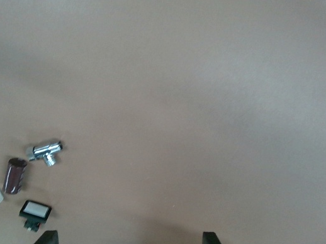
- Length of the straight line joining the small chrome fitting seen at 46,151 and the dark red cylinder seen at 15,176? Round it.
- Roughly 0.07 m.
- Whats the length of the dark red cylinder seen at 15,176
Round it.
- Roughly 0.07 m.
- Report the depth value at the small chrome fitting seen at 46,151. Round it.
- Roughly 0.41 m.
